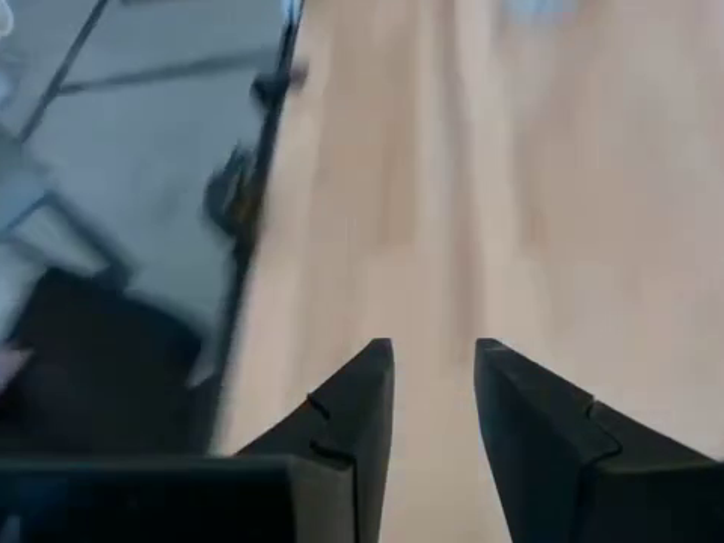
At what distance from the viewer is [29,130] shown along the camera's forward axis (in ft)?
6.969

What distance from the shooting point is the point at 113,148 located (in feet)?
6.355

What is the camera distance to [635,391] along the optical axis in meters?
0.294

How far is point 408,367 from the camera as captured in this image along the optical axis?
33.6 centimetres

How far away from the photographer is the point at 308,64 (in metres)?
0.540

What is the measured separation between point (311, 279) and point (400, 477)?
165 mm

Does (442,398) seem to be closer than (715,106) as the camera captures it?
Yes

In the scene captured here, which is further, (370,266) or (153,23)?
(153,23)

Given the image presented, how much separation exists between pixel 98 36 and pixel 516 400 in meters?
2.908

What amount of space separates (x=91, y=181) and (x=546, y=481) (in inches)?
82.57

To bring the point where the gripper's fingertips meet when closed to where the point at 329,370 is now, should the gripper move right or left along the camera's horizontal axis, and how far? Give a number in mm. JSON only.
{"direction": "left", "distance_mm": 38}

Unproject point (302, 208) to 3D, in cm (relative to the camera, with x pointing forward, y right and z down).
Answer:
(43.3, -5.2, -5.5)

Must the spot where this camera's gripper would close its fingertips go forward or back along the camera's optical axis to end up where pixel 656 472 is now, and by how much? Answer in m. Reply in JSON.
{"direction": "back", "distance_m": 0.064}

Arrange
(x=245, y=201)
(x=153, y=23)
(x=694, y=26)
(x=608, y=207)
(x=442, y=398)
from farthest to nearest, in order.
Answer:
(x=153, y=23), (x=694, y=26), (x=245, y=201), (x=608, y=207), (x=442, y=398)

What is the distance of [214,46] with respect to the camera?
83.95 inches

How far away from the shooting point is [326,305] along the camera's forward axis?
1.239 feet

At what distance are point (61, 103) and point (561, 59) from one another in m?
2.357

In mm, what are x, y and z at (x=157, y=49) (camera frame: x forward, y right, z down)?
(2231, -918, -1001)

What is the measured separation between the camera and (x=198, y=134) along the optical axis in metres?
1.854

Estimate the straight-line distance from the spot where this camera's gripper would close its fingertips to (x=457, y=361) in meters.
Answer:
0.231

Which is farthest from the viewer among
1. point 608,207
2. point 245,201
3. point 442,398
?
point 245,201

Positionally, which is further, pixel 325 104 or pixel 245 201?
pixel 325 104

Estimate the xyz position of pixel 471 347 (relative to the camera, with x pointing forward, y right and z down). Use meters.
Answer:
(0.333, 0.075, 0.052)

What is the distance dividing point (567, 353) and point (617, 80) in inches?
10.55

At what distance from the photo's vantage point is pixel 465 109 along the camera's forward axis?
451 mm

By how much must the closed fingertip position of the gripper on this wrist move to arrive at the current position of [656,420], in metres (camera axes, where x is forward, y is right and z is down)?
(0.174, 0.161, 0.070)

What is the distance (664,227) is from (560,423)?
34.3cm
